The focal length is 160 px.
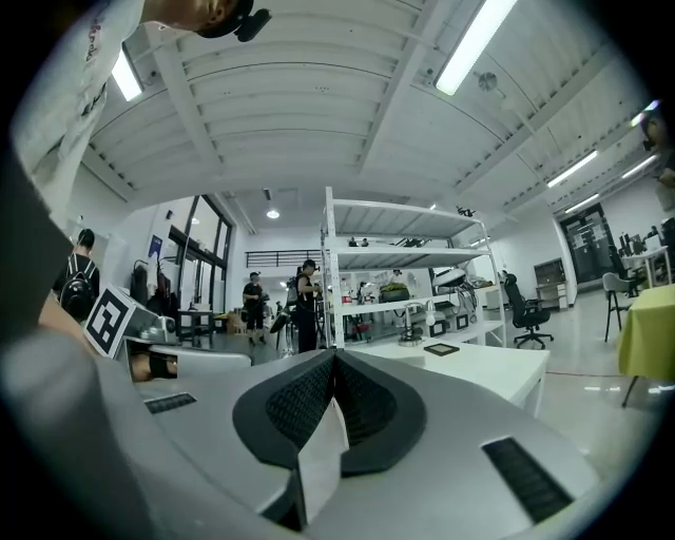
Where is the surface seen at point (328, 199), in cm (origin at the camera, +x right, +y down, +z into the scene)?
(-7.3, -54.6, 119.1)

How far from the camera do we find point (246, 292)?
123.97 inches

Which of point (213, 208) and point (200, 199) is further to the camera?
point (213, 208)

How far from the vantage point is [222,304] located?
16.156 ft

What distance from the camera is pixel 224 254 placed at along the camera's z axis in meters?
5.372

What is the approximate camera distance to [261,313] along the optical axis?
3.235m

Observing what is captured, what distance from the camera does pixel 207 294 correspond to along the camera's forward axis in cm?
414.1

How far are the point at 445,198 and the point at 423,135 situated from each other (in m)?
1.479

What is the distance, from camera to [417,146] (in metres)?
1.651

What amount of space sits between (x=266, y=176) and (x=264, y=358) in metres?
2.627

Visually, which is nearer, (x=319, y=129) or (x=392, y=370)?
(x=392, y=370)

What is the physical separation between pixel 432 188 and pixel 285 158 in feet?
8.122

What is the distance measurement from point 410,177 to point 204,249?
5.640m

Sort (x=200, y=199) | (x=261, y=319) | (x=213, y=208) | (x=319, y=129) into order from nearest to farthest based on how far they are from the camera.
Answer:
(x=319, y=129), (x=261, y=319), (x=200, y=199), (x=213, y=208)

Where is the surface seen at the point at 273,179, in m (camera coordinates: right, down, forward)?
(-0.833, -1.163, 1.827)

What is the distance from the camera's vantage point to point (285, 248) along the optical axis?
20.573ft

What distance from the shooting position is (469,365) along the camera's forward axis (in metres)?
0.423

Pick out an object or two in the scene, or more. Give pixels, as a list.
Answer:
- white table [485, 369]
